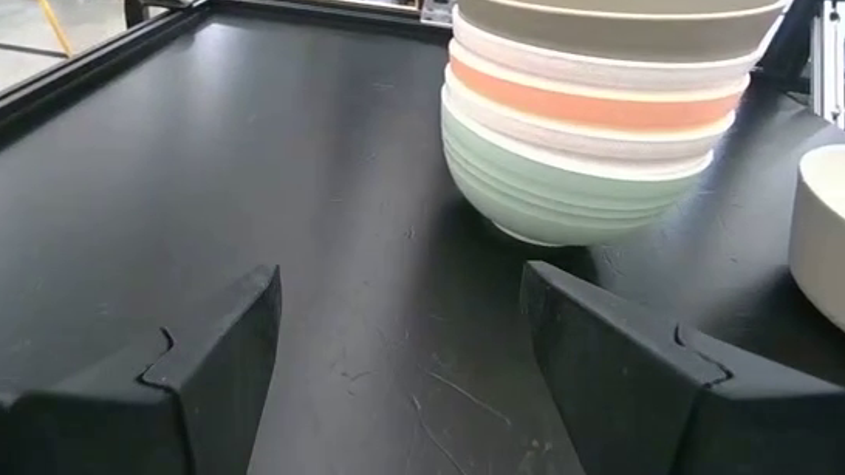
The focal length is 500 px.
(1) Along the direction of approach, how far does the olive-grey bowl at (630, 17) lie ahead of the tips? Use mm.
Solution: about 103 millimetres
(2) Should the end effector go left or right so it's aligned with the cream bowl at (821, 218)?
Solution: right
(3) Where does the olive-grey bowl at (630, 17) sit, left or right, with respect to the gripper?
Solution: right
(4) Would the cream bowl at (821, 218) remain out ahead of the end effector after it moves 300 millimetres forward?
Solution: no
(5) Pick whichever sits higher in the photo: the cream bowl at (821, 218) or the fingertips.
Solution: the cream bowl at (821, 218)
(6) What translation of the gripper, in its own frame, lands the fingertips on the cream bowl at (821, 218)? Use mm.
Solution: 222 millimetres to the right, 38 millimetres down, 136 millimetres forward
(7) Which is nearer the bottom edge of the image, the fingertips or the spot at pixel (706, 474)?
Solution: the spot at pixel (706, 474)
